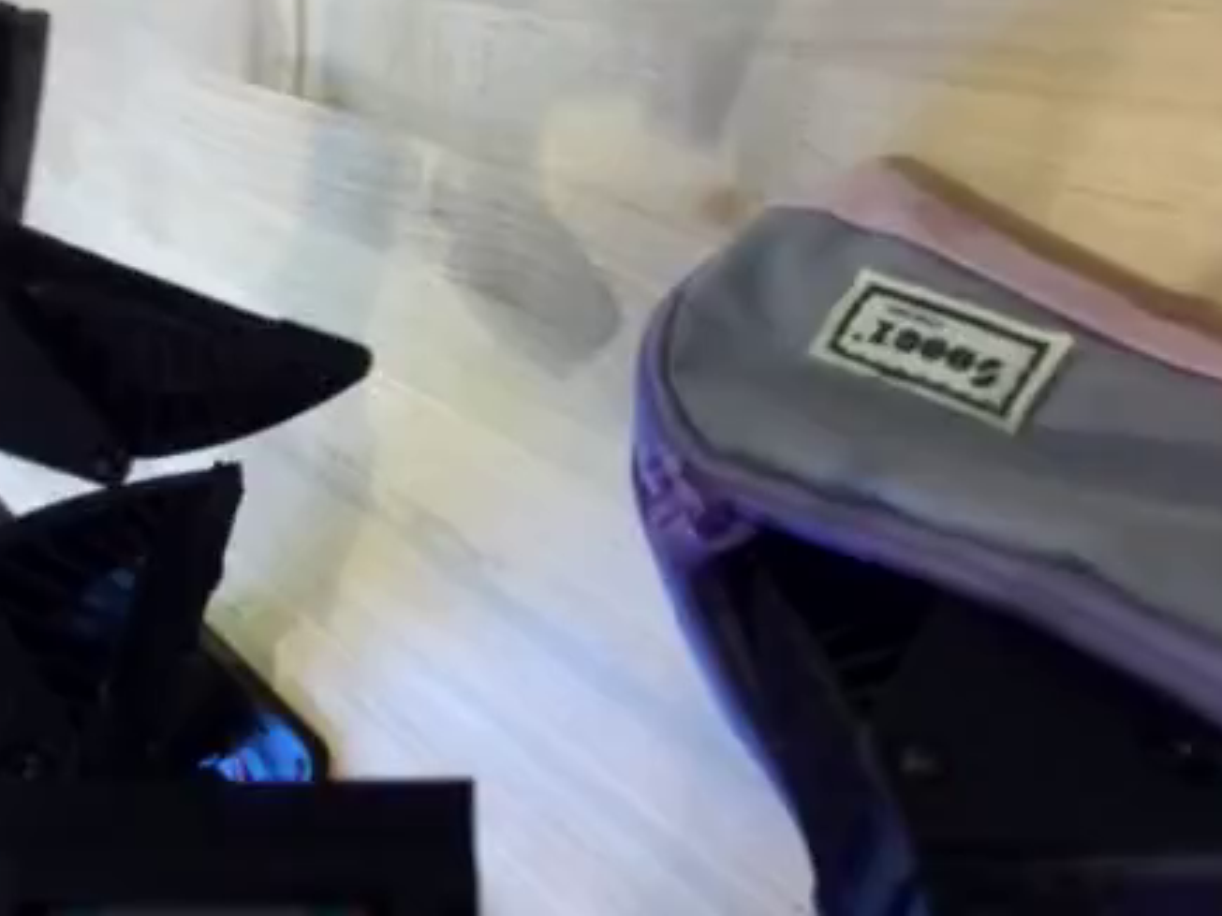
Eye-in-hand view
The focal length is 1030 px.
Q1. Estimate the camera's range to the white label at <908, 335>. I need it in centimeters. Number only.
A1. 18.8

